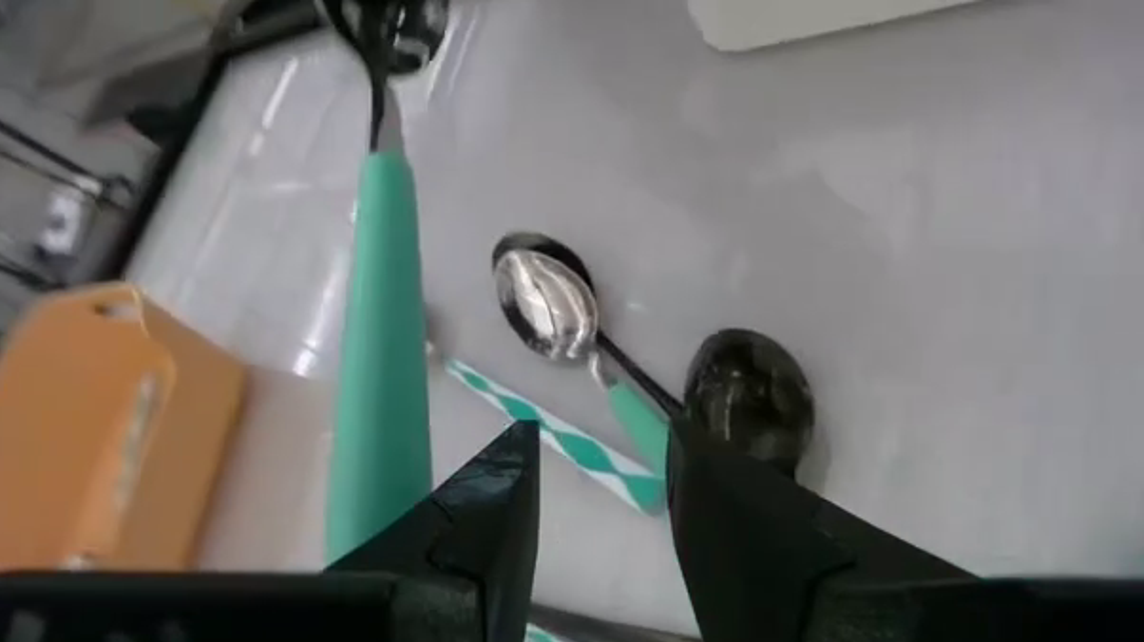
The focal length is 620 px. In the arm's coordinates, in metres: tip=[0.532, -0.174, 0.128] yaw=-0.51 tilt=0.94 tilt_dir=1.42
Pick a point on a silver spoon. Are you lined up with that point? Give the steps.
Silver spoon: at (546, 297)
Spot straight below the gripper: (728, 564)
Offset right in the image ≈ -0.057 m
Offset up in the image ≈ 0.110 m
Image right, in the arm's axes = (cos(yaw), sin(yaw)) = (cos(-0.51), sin(-0.51)) = (0.873, -0.488)
Image up, in the arm's axes = (-sin(yaw), cos(yaw)) = (0.488, 0.873)
Move = offset right * image right + offset up * image up = -0.057 * (0.873, -0.488) + 0.110 * (0.488, 0.873) = (0.004, 0.124) m
Target = tip + move = (0.532, -0.174) + (0.004, 0.124) = (0.536, -0.050) m
Distance to move = sqrt(0.004^2 + 0.124^2) = 0.124 m
Lined up (within 0.02 m)? 0.124 >= 0.02, so no
